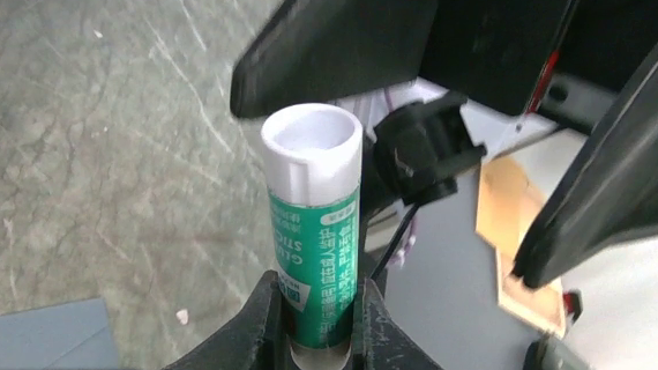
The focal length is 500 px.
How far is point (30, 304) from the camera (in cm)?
27.6
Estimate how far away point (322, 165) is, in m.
0.09
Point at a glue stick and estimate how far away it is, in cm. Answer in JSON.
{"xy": [313, 131], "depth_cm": 9.3}
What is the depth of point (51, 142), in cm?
31.5
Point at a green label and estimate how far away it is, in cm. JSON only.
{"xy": [316, 231], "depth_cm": 10.0}
